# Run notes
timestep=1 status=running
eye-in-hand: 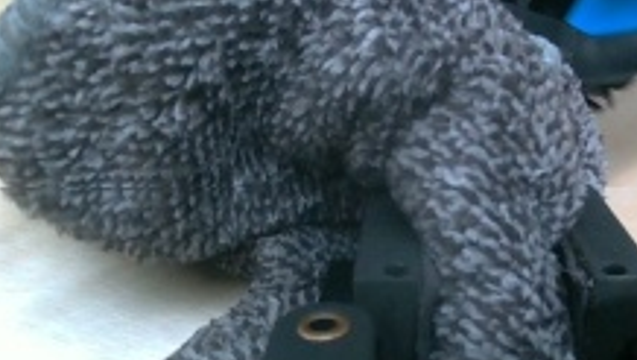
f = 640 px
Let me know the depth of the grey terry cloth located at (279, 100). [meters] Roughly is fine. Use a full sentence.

The camera sees the grey terry cloth located at (279, 100) at a depth of 0.08 metres.

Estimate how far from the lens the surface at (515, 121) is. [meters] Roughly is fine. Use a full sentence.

From the lens, the surface at (515, 121) is about 0.08 metres away.

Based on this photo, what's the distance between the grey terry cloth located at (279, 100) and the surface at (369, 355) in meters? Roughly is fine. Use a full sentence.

From the grey terry cloth located at (279, 100) to the surface at (369, 355) it is 0.03 metres.

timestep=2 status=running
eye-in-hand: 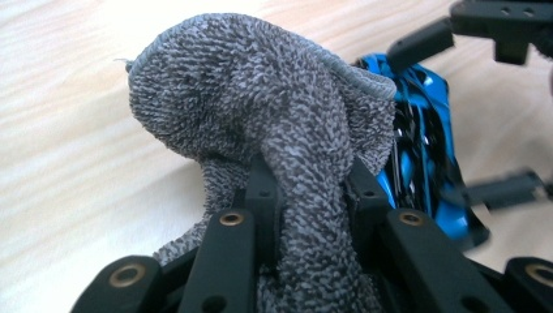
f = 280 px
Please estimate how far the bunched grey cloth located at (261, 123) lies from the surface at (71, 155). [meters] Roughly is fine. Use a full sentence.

The real-world distance between the bunched grey cloth located at (261, 123) and the surface at (71, 155) is approximately 0.14 metres.

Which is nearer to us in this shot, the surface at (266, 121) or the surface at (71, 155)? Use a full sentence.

For the surface at (266, 121) versus the surface at (71, 155), closer to the camera is the surface at (266, 121).

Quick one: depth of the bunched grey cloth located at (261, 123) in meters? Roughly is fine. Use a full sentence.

The estimated depth of the bunched grey cloth located at (261, 123) from the camera is 0.09 metres.

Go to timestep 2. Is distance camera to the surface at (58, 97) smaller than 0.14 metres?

no

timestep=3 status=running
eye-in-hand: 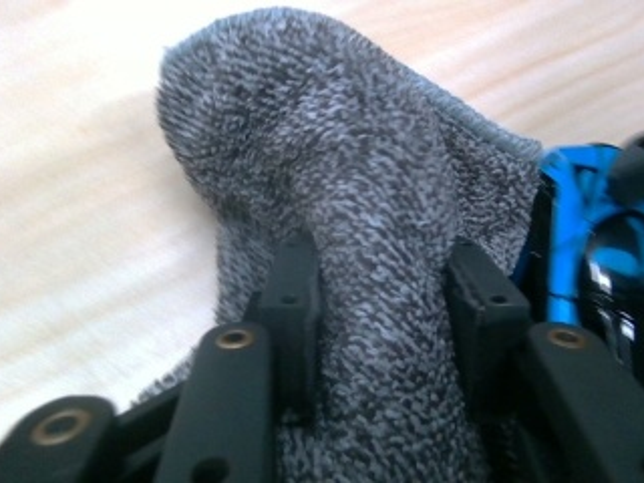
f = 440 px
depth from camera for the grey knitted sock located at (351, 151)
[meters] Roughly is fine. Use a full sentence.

Along the camera's viewing axis, the grey knitted sock located at (351, 151) is 0.08 metres out.

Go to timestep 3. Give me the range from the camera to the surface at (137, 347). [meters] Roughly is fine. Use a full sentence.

Along the camera's viewing axis, the surface at (137, 347) is 0.12 metres out.

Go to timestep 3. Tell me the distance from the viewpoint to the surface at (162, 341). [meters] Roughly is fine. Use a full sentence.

Along the camera's viewing axis, the surface at (162, 341) is 0.12 metres out.

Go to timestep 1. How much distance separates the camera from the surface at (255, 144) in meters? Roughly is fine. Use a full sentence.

From the lens, the surface at (255, 144) is about 0.09 metres away.

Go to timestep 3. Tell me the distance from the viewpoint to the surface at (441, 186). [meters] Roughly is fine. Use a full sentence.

From the lens, the surface at (441, 186) is about 0.09 metres away.

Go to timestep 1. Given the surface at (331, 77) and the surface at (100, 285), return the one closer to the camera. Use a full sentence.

Of the surface at (331, 77) and the surface at (100, 285), the shallower in depth is the surface at (331, 77).

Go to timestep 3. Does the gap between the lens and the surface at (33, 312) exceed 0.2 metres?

no

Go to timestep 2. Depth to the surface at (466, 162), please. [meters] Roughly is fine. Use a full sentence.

Relative to the camera, the surface at (466, 162) sits at a depth of 0.20 metres.

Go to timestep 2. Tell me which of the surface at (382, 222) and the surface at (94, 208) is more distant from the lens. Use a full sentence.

Of the two, the surface at (382, 222) and the surface at (94, 208), the farther is the surface at (94, 208).

